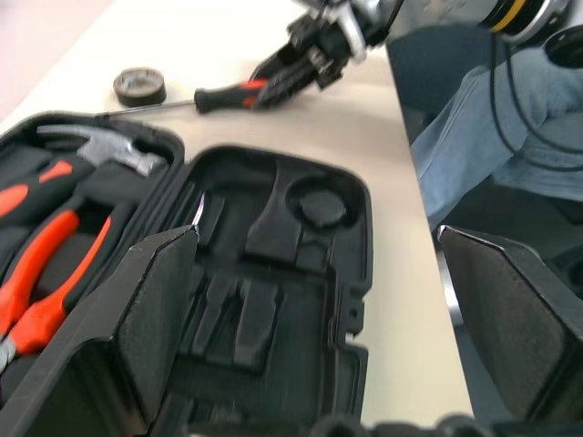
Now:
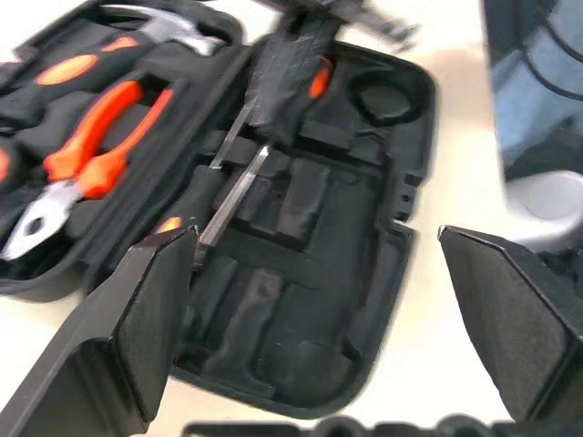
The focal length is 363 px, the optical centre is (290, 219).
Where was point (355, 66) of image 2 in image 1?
[292, 173]
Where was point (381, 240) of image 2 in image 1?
[335, 360]
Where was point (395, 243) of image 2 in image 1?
[349, 362]
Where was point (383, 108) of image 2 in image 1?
[322, 213]
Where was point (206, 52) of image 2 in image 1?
[147, 171]
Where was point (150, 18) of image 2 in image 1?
[87, 138]
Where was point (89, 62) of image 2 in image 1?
[23, 193]
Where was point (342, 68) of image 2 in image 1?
[281, 178]
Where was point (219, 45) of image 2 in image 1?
[160, 162]
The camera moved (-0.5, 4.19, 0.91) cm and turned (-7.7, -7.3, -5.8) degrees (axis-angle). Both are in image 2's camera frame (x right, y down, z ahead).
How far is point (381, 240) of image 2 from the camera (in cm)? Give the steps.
Same point in image 1: (335, 360)
Lens distortion: small
With the camera's turn undone = (335, 360) rotated by (7.7, 7.3, 5.8) degrees = (368, 315)
Shift in y = 315 - 240 = 75 px
Pixels from centre = 315 - 219 = 96 px
Depth = (focal length × move down - pixels from centre × move ahead) / shift = (363 × 4.19 - 96 × 0.91) / 75 = (1520.97 - 87.36) / 75 = 1433.61 / 75 = 19.1 cm
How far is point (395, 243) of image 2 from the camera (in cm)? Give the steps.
Same point in image 1: (349, 362)
Lens distortion: small
With the camera's turn undone = (349, 362) rotated by (7.7, 7.3, 5.8) degrees = (382, 318)
Shift in y = 318 - 243 = 75 px
Pixels from centre = 318 - 219 = 99 px
Depth = (focal length × move down - pixels from centre × move ahead) / shift = (363 × 4.19 - 99 × 0.91) / 75 = (1520.97 - 90.09) / 75 = 1430.88 / 75 = 19.1 cm
